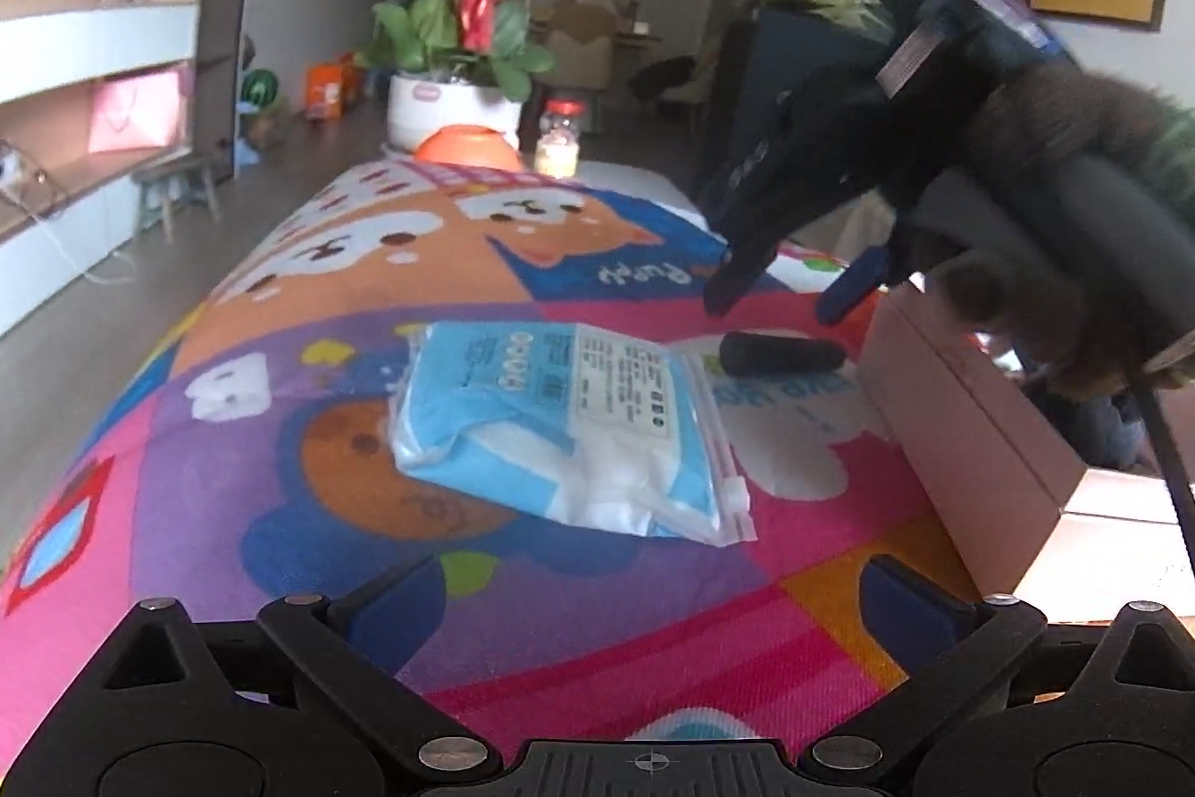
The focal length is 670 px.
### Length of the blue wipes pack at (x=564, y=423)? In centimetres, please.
11.4 centimetres

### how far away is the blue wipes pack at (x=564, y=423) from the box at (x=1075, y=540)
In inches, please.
6.7 inches

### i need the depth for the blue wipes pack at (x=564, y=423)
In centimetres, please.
19.8 centimetres

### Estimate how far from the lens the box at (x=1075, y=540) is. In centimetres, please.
18.5 centimetres

